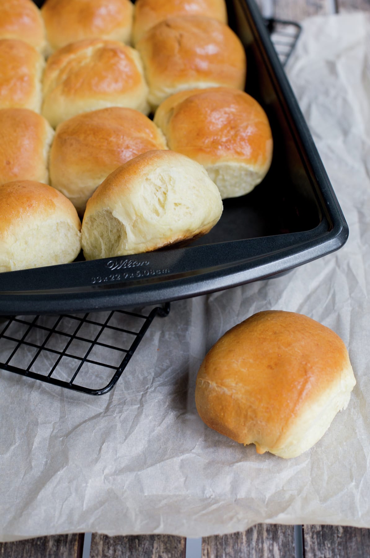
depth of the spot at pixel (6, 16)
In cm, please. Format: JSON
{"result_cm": 47.6}
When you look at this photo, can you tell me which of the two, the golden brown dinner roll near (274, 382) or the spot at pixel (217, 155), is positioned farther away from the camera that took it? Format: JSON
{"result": "spot at pixel (217, 155)"}
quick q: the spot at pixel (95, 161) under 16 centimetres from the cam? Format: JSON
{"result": false}
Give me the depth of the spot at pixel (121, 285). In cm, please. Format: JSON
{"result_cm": 32.7}
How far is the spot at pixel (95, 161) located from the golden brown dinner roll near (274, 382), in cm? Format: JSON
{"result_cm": 14.7}
